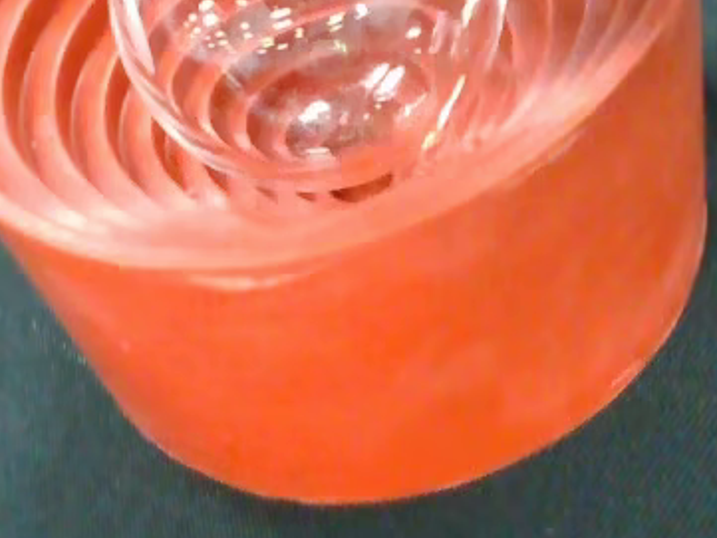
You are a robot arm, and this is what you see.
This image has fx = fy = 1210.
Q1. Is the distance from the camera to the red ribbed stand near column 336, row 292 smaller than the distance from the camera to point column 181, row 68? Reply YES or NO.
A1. YES

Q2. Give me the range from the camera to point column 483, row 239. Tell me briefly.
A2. Estimated at 12.3 centimeters.

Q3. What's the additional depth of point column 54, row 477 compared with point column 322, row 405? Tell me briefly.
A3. 3.1 centimeters more distance.

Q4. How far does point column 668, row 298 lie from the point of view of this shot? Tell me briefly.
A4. Approximately 15.6 centimeters.

